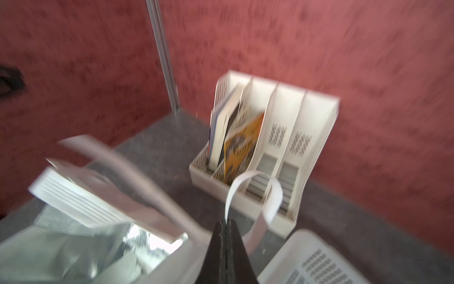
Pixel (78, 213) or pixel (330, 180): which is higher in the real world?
pixel (78, 213)
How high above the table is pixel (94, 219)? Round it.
29 centimetres
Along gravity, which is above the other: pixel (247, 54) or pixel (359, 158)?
pixel (247, 54)
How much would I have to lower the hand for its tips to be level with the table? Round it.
39 centimetres
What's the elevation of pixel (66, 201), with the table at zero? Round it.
30 centimetres
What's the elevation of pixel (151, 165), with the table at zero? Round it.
0 centimetres
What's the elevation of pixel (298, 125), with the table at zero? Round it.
17 centimetres
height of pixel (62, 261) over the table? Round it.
13 centimetres
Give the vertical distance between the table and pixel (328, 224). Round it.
0 centimetres
